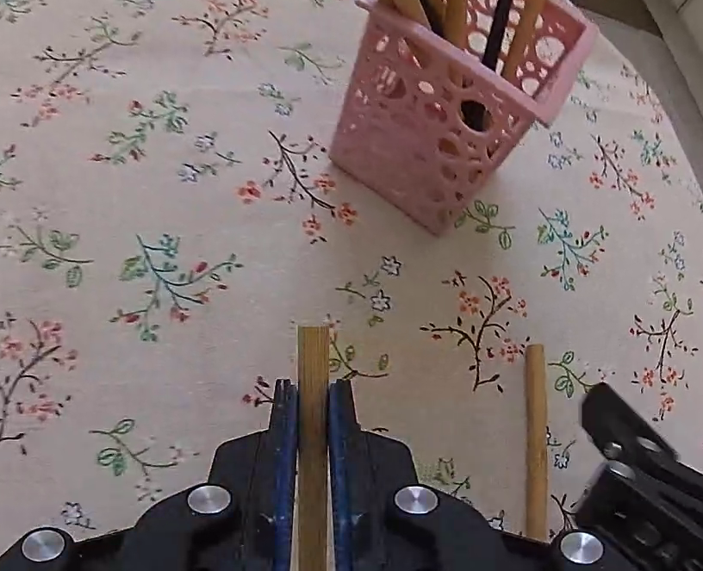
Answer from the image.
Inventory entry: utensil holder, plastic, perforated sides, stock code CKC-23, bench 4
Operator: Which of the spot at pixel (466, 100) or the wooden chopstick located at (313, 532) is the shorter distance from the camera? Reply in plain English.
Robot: The wooden chopstick located at (313, 532) is nearer the lens.
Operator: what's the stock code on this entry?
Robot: CKC-23
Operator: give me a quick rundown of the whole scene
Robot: A black gripper is holding a wooden stick upright in the frame over a floral tablecloth. Another stick lies on the cloth to the right, near a second black gripper-like part. A pink perforated holder with several sticks in it stands toward the top.
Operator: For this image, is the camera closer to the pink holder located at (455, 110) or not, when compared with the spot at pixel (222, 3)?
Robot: yes
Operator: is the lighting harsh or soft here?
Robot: Soft and fairly even
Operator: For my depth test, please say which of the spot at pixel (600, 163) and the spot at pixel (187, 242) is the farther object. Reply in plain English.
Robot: That's the spot at pixel (600, 163).
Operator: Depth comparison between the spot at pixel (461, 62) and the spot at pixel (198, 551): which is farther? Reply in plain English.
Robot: The spot at pixel (461, 62) lies farther out.
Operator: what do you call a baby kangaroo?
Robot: A joey
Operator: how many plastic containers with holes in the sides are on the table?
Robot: There is one.
